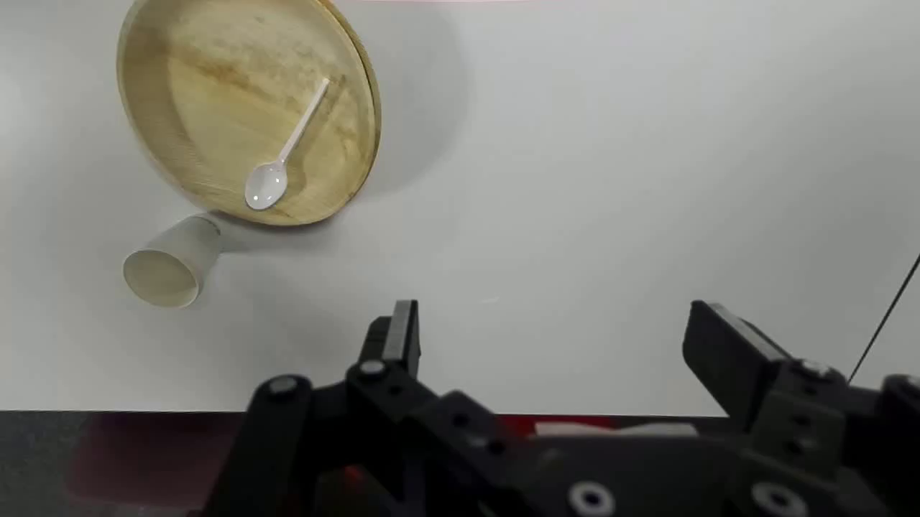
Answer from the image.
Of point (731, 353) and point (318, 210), point (318, 210) is lower.
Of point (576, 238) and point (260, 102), point (576, 238) is lower.
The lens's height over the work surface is 52.5 cm.
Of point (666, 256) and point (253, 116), point (666, 256) is lower.
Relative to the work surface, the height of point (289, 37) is 2.9 cm.
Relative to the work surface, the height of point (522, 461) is 47.4 cm.
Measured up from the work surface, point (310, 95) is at 2.9 cm.
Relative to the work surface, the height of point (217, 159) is 2.1 cm.
